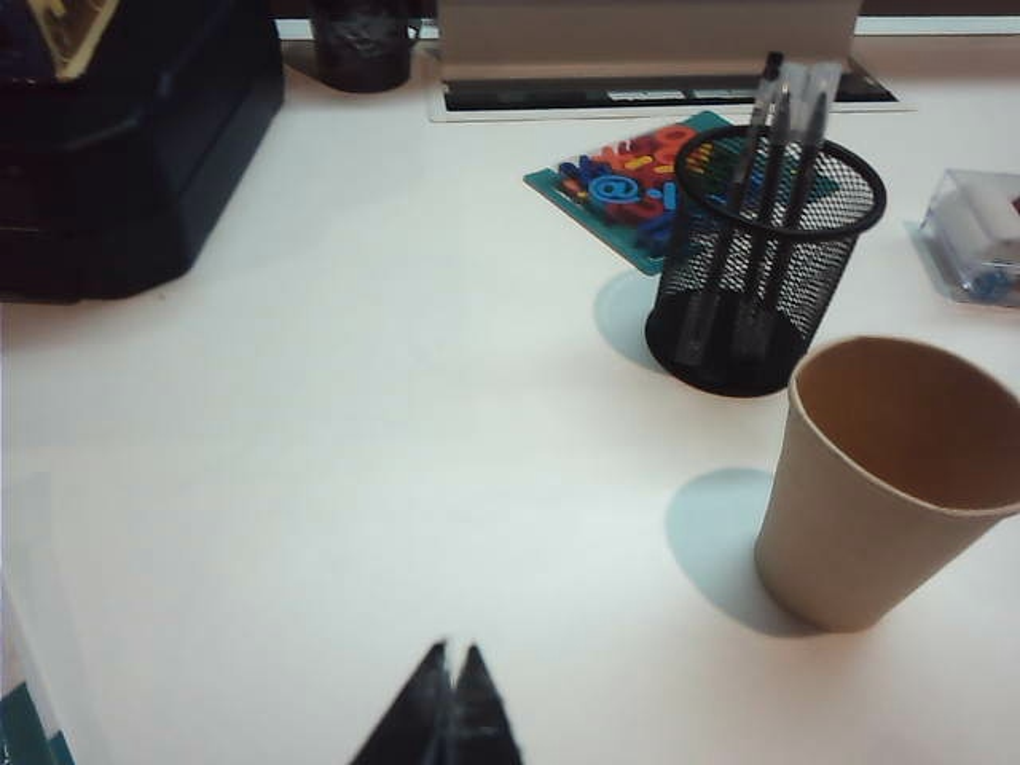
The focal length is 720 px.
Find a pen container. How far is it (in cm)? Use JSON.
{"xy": [762, 243], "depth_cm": 29.5}
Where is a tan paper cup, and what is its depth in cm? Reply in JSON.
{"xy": [898, 470], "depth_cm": 27.4}
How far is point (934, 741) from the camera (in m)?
0.247
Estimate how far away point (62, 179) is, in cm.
33.6
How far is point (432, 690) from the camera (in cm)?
8.5
